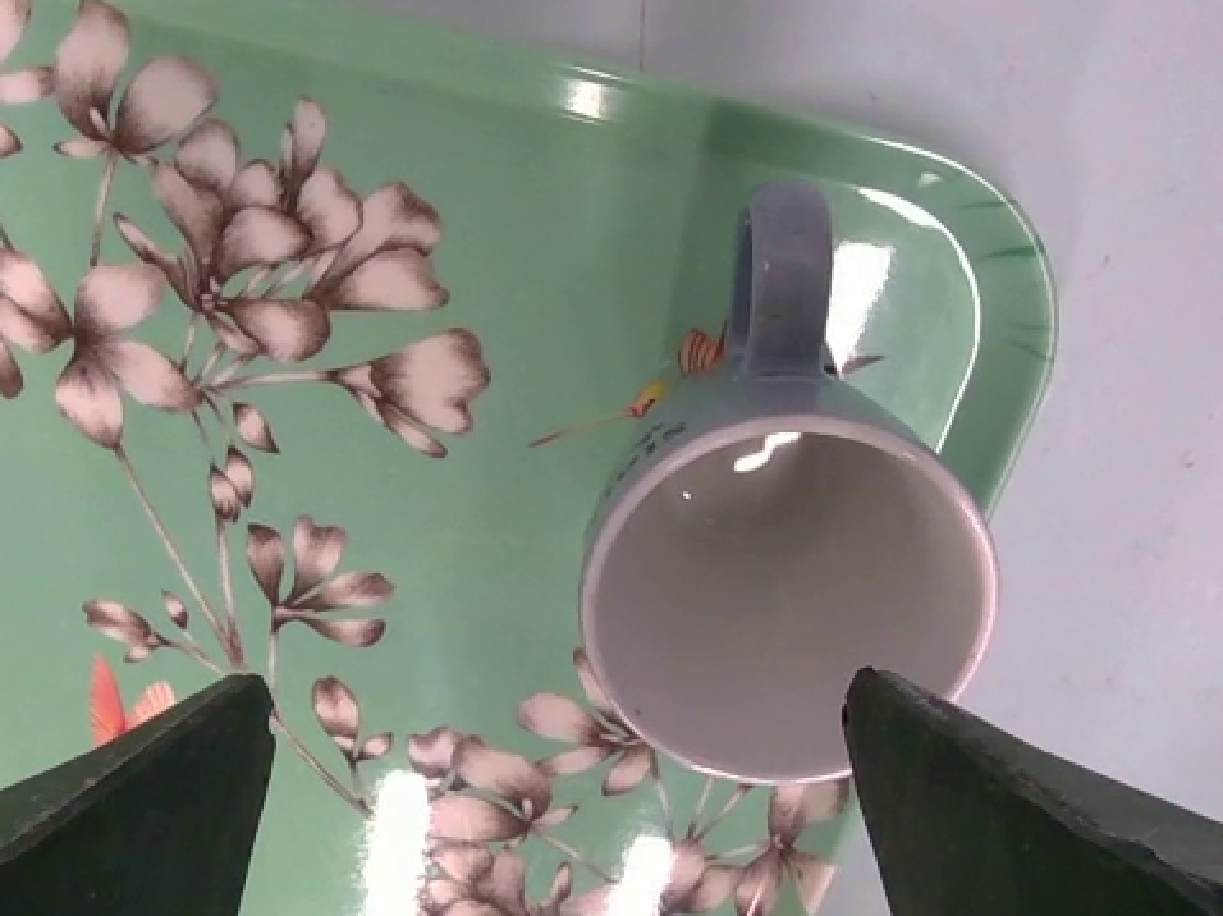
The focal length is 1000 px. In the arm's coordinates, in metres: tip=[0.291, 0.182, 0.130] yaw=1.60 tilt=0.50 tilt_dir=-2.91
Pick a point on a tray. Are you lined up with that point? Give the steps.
Tray: at (441, 244)
Going straight down, the gripper lands at: (571, 623)
Error right in the image ≈ -0.038 m
Error up in the image ≈ 0.055 m
Image right, in the arm's axes = (cos(yaw), sin(yaw)) = (cos(1.60), sin(1.60)) = (-0.029, 1.000)
Image up, in the arm's axes = (-sin(yaw), cos(yaw)) = (-1.000, -0.029)
Move = error right × image right + error up × image up = -0.038 × (-0.029, 1.000) + 0.055 × (-1.000, -0.029) = (-0.054, -0.040) m
Goal = tip + move = (0.291, 0.182) + (-0.054, -0.040) = (0.237, 0.142) m
Distance to move = √((-0.054)² + (-0.040)²) = 0.067 m
Lined up (within 0.02 m)? 0.067 ≥ 0.02, so no
